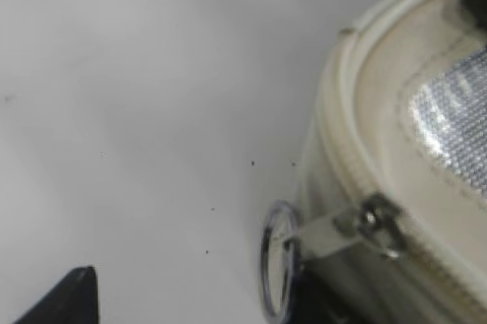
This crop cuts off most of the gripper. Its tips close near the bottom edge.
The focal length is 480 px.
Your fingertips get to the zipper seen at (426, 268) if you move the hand 4 cm right, 3 cm up and 3 cm back.
